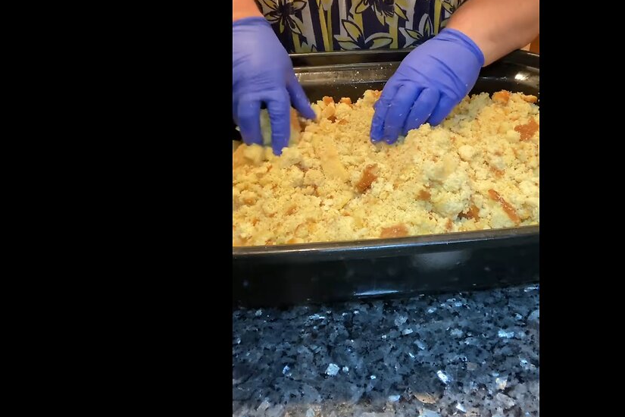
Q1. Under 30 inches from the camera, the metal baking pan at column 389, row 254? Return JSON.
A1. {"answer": true}

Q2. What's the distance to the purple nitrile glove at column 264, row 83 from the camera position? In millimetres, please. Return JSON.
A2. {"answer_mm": 762}

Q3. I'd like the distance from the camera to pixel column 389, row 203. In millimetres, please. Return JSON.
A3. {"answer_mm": 795}

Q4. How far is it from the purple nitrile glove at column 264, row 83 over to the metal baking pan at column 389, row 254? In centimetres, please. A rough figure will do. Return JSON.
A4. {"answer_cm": 29}

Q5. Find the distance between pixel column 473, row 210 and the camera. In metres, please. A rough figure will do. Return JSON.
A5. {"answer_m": 0.81}

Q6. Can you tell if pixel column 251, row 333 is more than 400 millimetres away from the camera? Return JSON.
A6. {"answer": true}

